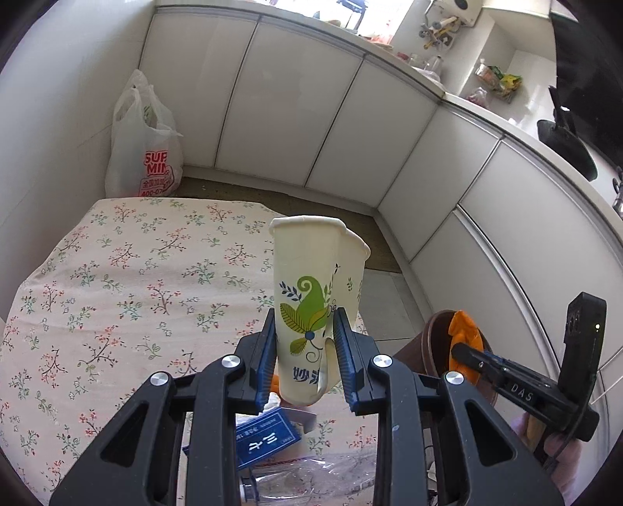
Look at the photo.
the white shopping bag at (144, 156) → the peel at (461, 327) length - 87 cm
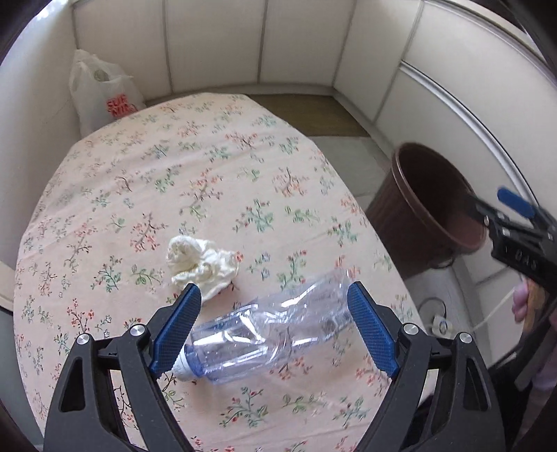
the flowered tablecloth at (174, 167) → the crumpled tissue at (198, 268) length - 18 cm
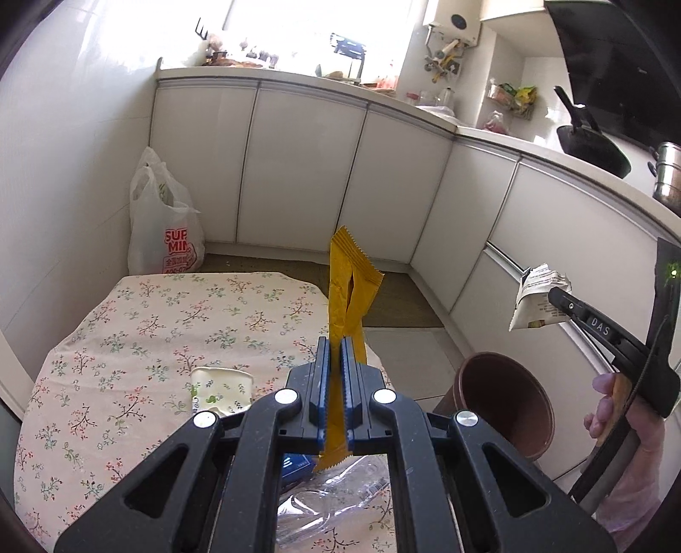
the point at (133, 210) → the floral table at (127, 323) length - 52 cm
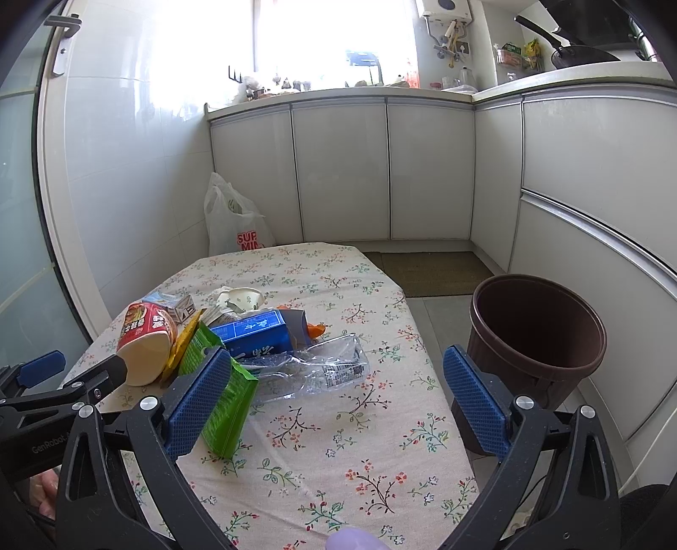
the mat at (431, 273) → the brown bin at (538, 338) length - 65 cm
